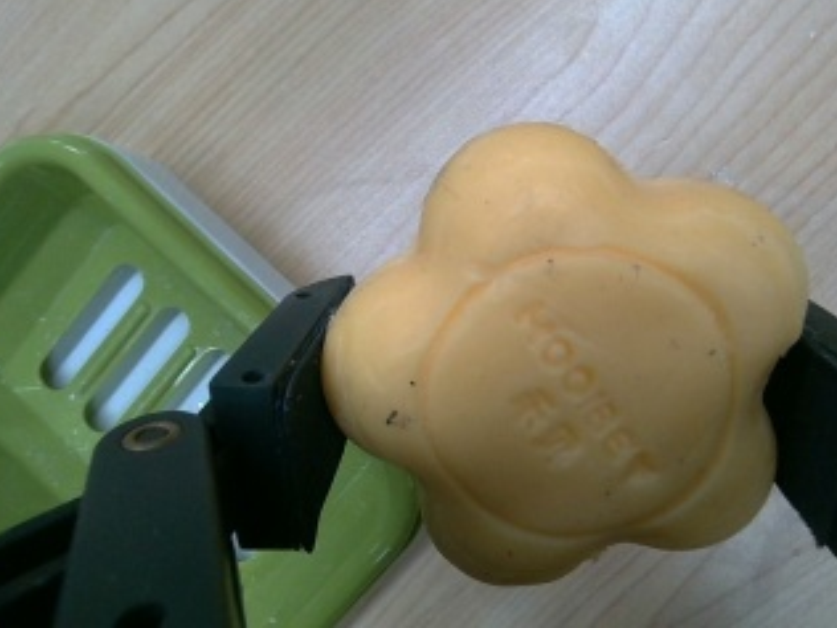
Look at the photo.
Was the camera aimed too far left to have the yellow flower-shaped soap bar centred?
yes
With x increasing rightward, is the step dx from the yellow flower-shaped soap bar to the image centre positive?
no
